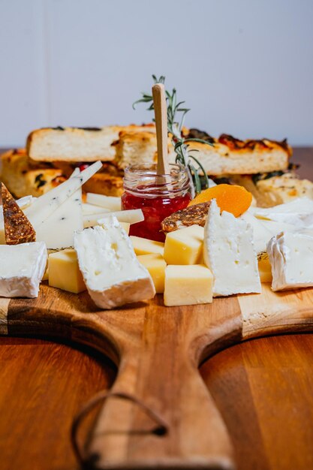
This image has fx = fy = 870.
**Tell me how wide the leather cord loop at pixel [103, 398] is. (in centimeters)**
4.1 cm

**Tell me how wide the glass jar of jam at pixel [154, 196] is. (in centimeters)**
5.6 cm

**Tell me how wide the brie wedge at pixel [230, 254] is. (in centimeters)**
3.2 cm

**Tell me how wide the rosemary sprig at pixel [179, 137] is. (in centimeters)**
2.7 cm

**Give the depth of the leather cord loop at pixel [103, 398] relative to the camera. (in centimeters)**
44.6 cm

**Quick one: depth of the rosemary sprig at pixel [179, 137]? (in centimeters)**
66.8 cm

